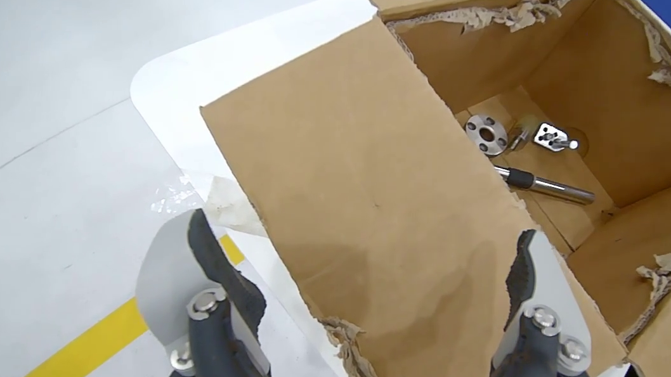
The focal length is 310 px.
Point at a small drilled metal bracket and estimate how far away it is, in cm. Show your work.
Position in the image: (551, 135)
Edges: (537, 131), (573, 149)
Apparent span = √((573 - 537)² + (149 - 131)²) = 40 px
True span ≈ 5.3 cm
Depth = focal length × true span / apparent span = 310 × 5.3 / 40 = 41.1 cm
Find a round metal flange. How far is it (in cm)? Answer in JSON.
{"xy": [486, 133], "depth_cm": 35.7}
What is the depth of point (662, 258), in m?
0.19
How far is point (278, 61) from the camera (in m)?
0.35
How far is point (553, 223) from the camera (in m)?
0.35
